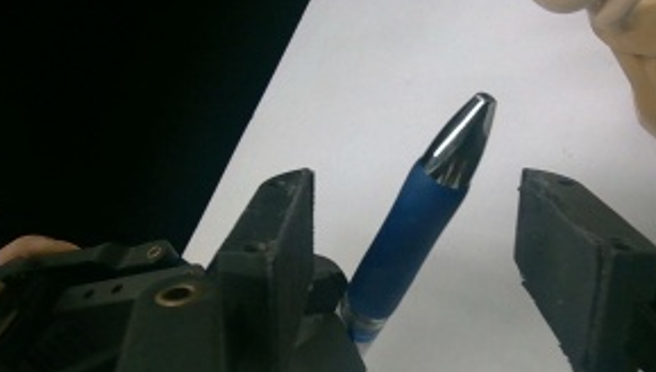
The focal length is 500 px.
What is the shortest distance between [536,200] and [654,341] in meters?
0.031

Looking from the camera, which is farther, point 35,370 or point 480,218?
point 480,218

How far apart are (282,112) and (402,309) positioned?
27.7 cm

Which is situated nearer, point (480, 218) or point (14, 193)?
point (480, 218)

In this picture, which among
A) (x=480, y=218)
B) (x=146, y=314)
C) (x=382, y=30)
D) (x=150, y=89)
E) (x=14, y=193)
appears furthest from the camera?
(x=150, y=89)

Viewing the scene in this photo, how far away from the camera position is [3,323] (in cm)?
14.8

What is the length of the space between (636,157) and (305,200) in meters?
0.139

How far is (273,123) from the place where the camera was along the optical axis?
1.542 feet

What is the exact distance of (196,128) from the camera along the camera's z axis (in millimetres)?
1099

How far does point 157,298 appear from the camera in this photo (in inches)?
2.80

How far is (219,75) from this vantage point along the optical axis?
111.1 centimetres

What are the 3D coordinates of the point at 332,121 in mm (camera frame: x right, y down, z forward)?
(4, -49, 376)

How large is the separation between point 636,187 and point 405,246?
4.58 inches

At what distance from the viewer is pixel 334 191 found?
1.085 feet

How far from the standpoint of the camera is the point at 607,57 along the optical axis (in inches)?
7.79

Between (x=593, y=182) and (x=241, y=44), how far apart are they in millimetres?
1041

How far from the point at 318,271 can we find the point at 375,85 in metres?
0.243

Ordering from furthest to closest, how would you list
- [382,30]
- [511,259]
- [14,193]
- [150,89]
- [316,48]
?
[150,89], [14,193], [316,48], [382,30], [511,259]

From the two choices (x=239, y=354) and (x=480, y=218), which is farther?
(x=480, y=218)

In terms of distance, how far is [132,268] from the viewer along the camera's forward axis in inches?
6.20

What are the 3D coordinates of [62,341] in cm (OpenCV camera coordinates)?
(-7.8, 4.6, 15.3)

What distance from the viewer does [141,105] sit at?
1045mm

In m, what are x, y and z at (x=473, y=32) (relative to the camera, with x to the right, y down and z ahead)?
(0.086, -0.090, 0.283)
